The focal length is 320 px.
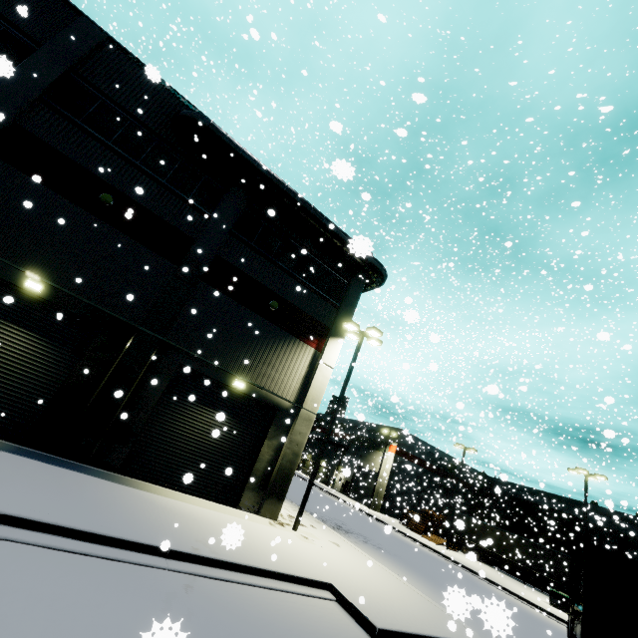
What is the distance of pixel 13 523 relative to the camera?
6.07m

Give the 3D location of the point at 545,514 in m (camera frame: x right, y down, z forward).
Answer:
(26.08, 22.53, 36.69)

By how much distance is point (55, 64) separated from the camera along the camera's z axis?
1205cm

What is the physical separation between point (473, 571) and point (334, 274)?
2525 cm

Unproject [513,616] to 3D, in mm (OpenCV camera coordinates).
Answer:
(9928, 15158, 16250)

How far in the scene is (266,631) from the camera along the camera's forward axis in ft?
20.6

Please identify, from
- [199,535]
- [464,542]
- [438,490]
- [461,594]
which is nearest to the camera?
[461,594]

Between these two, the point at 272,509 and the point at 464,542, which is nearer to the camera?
the point at 272,509

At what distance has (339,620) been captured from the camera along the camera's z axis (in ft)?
26.2

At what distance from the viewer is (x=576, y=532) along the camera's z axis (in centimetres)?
3569

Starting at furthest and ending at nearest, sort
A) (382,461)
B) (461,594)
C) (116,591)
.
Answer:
(382,461) → (116,591) → (461,594)

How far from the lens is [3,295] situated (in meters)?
10.8

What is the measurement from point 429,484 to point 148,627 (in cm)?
4944

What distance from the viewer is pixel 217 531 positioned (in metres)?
9.77

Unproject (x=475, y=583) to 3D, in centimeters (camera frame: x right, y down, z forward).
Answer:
(1022, 1735, 2091)

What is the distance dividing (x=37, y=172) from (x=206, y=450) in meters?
12.2

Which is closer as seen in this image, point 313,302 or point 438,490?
point 313,302

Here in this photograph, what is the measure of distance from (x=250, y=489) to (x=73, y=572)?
8972 mm

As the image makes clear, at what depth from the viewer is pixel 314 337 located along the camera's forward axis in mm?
16844

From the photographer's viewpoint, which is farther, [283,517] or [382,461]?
[382,461]

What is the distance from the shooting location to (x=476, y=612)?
1402 cm

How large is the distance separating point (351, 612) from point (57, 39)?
71.5 ft

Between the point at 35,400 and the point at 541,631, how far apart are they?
24.5 meters
